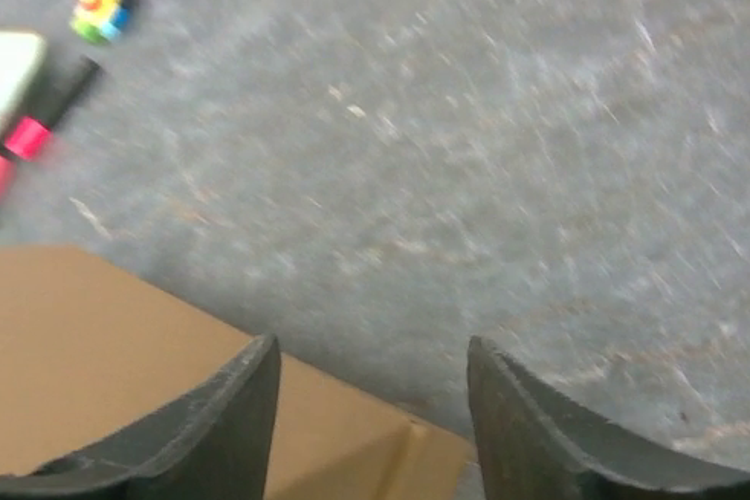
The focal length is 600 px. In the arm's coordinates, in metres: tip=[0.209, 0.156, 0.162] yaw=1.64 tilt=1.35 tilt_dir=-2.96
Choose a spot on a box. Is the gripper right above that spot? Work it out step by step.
Box: at (32, 350)
Where the gripper would land: (517, 440)
Error right in the image ≈ -0.151 m
Error up in the image ≈ 0.025 m
Image right, in the arm's axes = (cos(yaw), sin(yaw)) = (cos(1.64), sin(1.64)) = (-0.069, 0.998)
Image up, in the arm's axes = (-sin(yaw), cos(yaw)) = (-0.998, -0.069)
Move = error right × image right + error up × image up = -0.151 × (-0.069, 0.998) + 0.025 × (-0.998, -0.069) = (-0.015, -0.152) m
New position = tip + move = (0.209, 0.156) + (-0.015, -0.152) = (0.194, 0.004) m
Distance to move = √((-0.015)² + (-0.152)²) = 0.153 m
Lined up (within 0.02 m)? 0.153 ≥ 0.02, so no
